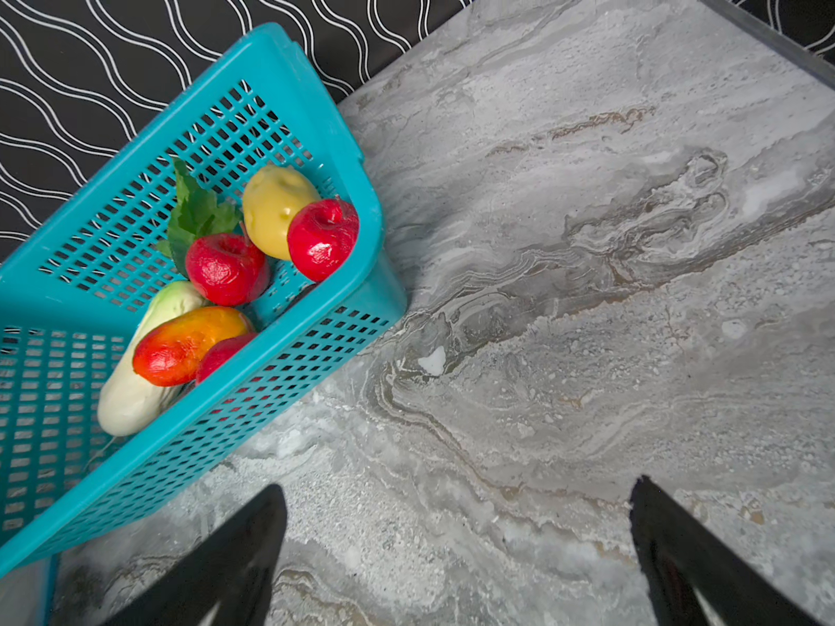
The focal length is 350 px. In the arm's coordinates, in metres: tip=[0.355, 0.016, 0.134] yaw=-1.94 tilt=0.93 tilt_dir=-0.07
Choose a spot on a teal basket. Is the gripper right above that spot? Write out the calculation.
Teal basket: at (62, 303)
Where the gripper would land: (537, 482)
Error right in the image ≈ -0.420 m
Error up in the image ≈ 0.142 m
Image right, in the arm's axes = (cos(yaw), sin(yaw)) = (cos(-1.94), sin(-1.94)) = (-0.361, -0.933)
Image up, in the arm's axes = (-sin(yaw), cos(yaw)) = (0.933, -0.361)
Move = error right * image right + error up * image up = -0.420 * (-0.361, -0.933) + 0.142 * (0.933, -0.361) = (0.284, 0.341) m
Target = tip + move = (0.355, 0.016) + (0.284, 0.341) = (0.639, 0.357) m
Length of the move = sqrt(0.284^2 + 0.341^2) = 0.444 m
Lined up (within 0.02 m)? 0.444 >= 0.02, so no
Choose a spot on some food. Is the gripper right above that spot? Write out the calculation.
Food: at (281, 192)
Where the gripper would land: (537, 482)
Error right in the image ≈ -0.179 m
Error up in the image ≈ 0.202 m
Image right, in the arm's axes = (cos(yaw), sin(yaw)) = (cos(-1.94), sin(-1.94)) = (-0.361, -0.933)
Image up, in the arm's axes = (-sin(yaw), cos(yaw)) = (0.933, -0.361)
Move = error right * image right + error up * image up = -0.179 * (-0.361, -0.933) + 0.202 * (0.933, -0.361) = (0.253, 0.094) m
Target = tip + move = (0.355, 0.016) + (0.253, 0.094) = (0.608, 0.110) m
Length of the move = sqrt(0.253^2 + 0.094^2) = 0.270 m
Lined up (within 0.02 m)? 0.270 >= 0.02, so no
